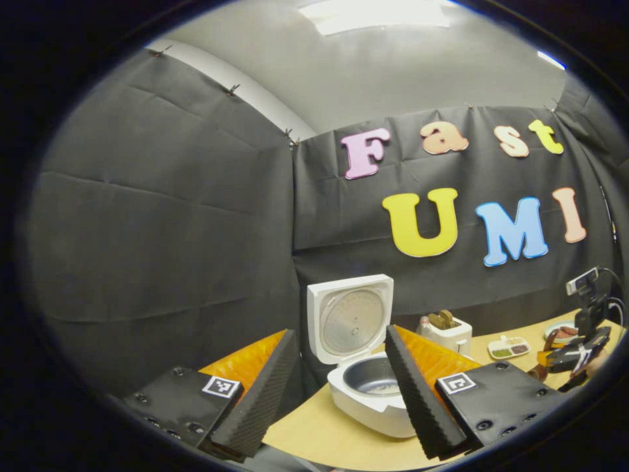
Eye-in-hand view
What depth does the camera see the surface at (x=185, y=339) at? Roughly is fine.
Around 20 inches.
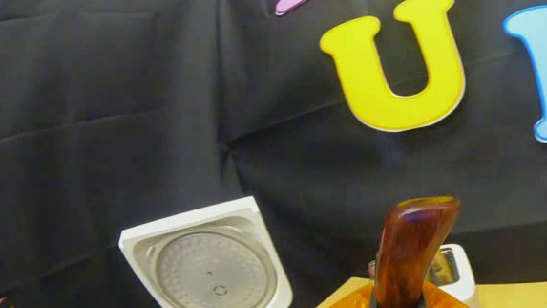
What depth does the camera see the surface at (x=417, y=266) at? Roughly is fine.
Around 4 inches.
